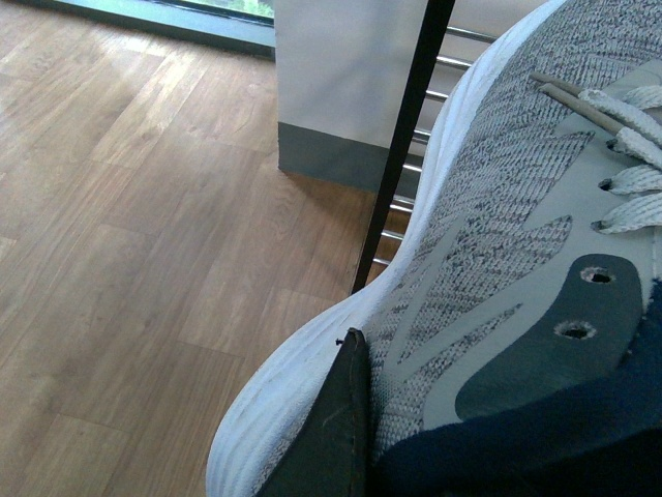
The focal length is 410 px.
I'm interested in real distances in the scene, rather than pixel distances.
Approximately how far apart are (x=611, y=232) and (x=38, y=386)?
2.284 ft

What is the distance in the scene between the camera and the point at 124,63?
0.978 meters

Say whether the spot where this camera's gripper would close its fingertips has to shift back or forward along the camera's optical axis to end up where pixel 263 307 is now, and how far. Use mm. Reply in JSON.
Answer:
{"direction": "forward", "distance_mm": 559}

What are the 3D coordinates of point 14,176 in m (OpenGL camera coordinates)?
(-0.597, 0.146, -0.774)

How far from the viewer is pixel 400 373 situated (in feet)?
0.256

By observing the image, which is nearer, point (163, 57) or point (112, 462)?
point (112, 462)

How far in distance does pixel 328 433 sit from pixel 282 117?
692 mm

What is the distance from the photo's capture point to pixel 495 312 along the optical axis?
7.6cm

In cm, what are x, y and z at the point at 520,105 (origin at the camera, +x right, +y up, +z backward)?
(5.4, 4.2, -11.6)

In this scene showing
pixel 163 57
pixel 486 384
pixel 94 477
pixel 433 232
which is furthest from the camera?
pixel 163 57

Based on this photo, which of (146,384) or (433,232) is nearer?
(433,232)

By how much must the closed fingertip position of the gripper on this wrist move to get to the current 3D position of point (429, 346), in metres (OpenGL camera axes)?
(0.010, 0.004, 0.025)

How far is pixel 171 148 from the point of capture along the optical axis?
84.2 cm

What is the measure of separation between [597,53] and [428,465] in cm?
12.1

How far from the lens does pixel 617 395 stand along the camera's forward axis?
61 millimetres

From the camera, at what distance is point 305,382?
0.388ft

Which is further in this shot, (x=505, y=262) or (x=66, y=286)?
(x=66, y=286)

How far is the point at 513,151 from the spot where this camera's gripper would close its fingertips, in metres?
0.060

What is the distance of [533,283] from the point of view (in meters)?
0.077

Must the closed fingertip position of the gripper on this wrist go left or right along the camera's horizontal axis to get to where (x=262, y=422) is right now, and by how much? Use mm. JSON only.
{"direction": "left", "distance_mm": 28}

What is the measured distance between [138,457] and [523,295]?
0.598 m

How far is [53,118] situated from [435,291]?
3.391 feet

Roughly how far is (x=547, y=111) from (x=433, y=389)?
82 millimetres

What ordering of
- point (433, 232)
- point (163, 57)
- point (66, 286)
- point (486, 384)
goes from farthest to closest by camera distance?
point (163, 57) → point (66, 286) → point (433, 232) → point (486, 384)

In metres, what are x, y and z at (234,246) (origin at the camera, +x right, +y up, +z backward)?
(-0.167, 0.012, -0.720)

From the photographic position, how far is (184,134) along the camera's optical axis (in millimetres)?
868

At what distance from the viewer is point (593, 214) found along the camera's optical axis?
0.272ft
